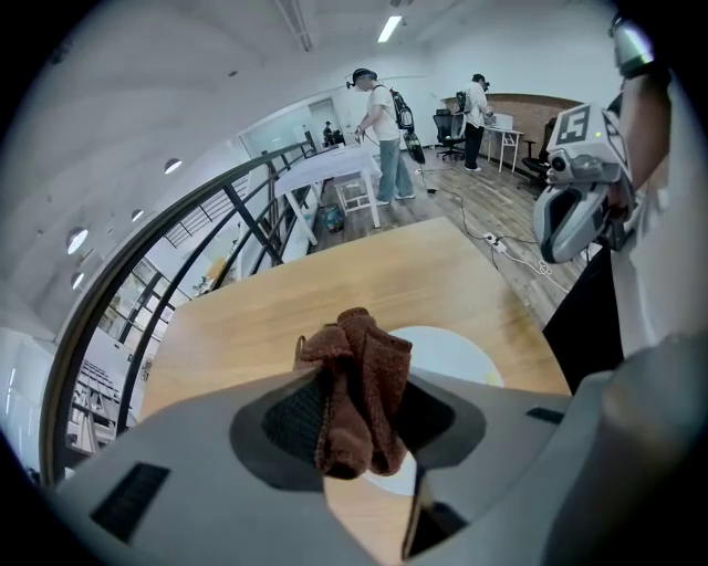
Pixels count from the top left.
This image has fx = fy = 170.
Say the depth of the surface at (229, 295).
~1.1 feet
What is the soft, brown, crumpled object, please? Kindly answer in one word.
Cloth
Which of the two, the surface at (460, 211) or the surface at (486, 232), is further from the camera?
The surface at (460, 211)
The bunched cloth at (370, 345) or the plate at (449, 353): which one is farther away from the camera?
The plate
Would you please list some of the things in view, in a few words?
Cloth, plate, tables, railing, people, office chair, gripper
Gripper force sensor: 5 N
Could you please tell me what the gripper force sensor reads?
It reads 5 N.
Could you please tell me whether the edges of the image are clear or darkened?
The corners of the image are darkened to black around a wide, curved view.
